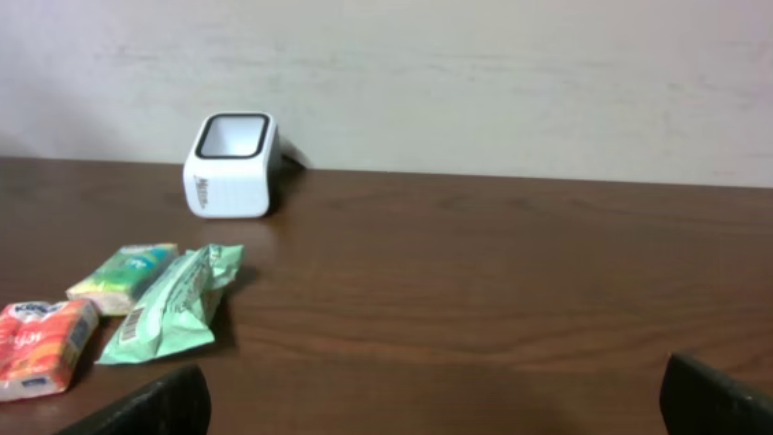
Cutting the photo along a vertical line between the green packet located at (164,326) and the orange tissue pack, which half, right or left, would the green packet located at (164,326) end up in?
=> right
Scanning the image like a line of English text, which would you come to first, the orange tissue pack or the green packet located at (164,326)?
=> the orange tissue pack
